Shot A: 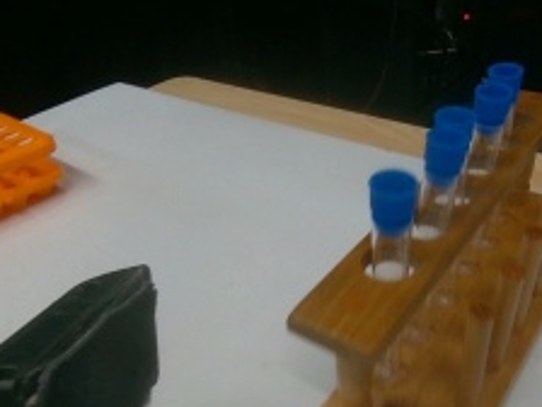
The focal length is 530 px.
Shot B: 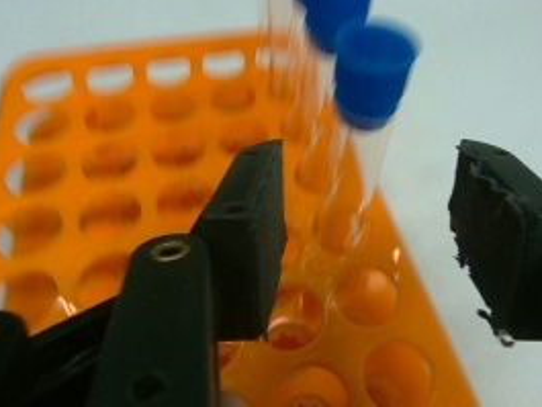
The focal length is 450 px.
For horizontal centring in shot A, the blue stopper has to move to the left.
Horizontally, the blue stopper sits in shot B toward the right.
